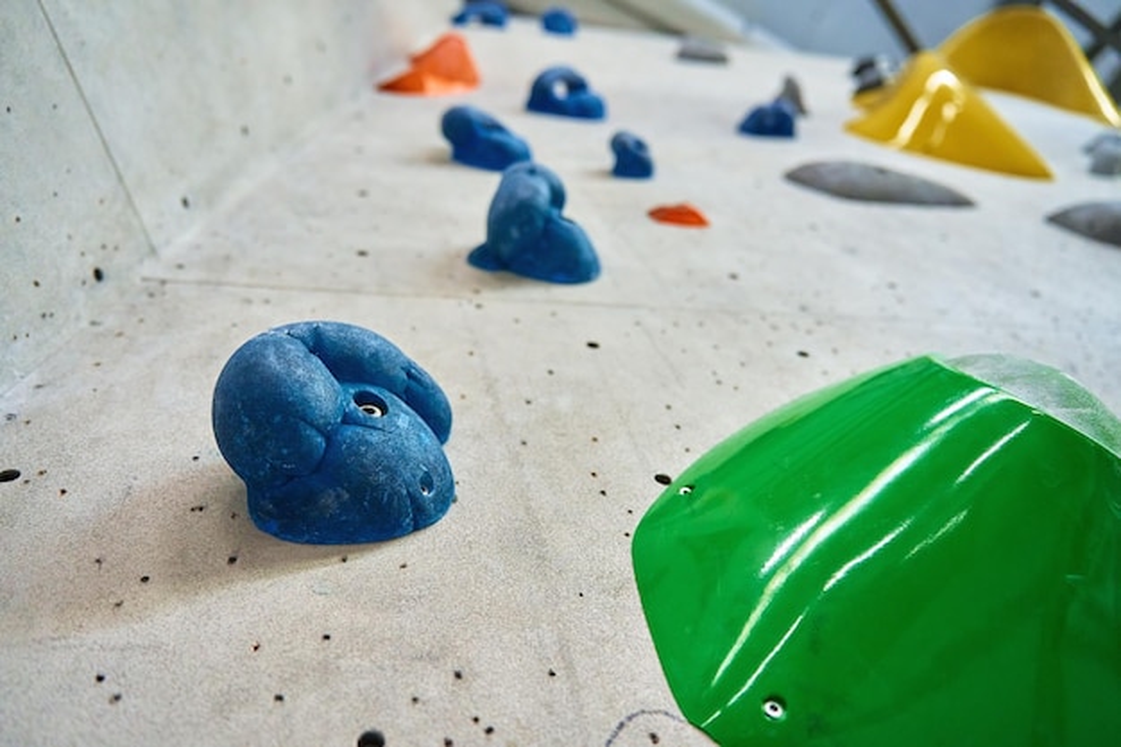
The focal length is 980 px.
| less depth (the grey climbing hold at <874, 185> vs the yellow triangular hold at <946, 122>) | the grey climbing hold |
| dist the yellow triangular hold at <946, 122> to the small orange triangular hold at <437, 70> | 1.08 metres |
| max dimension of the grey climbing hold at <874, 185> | 0.33 metres |
